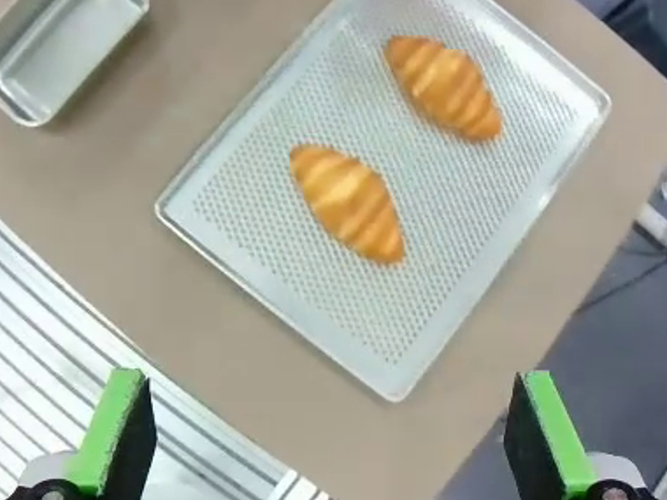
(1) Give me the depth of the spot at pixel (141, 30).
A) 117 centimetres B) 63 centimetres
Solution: B) 63 centimetres
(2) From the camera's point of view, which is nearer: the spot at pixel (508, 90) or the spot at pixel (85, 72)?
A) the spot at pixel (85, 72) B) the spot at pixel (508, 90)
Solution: A) the spot at pixel (85, 72)
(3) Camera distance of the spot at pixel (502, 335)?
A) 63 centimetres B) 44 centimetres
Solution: A) 63 centimetres
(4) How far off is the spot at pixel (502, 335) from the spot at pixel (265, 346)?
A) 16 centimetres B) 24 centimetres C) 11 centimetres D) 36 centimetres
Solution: B) 24 centimetres
